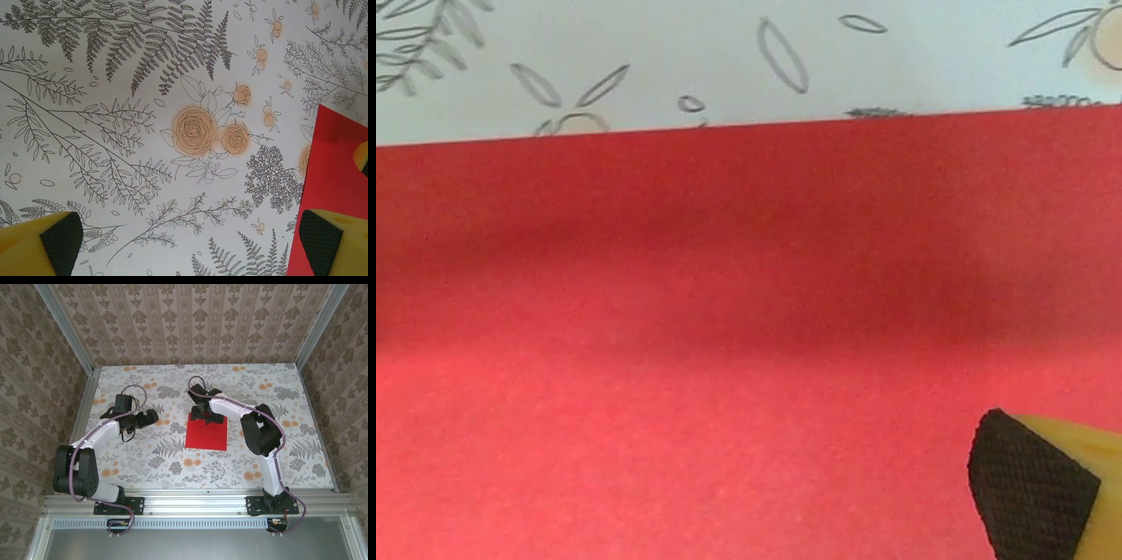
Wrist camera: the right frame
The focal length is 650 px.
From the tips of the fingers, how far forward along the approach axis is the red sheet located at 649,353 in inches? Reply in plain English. Looks like 0.8 in.
